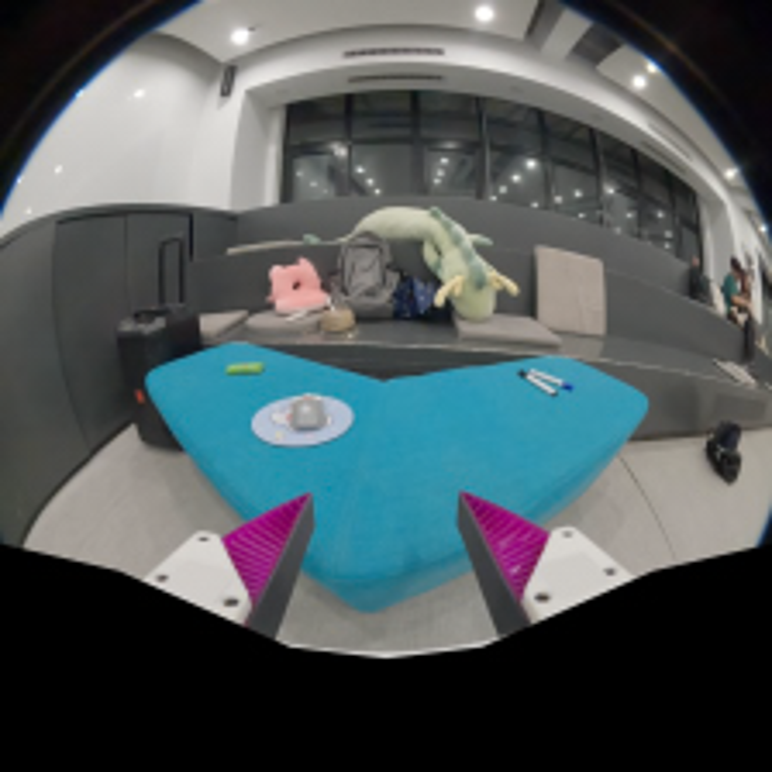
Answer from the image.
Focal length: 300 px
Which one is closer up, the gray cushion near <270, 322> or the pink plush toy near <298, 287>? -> The gray cushion.
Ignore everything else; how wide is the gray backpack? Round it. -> About 31 cm.
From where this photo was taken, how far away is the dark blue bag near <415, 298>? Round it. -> About 140 cm.
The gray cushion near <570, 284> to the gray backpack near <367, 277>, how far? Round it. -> About 111 cm.
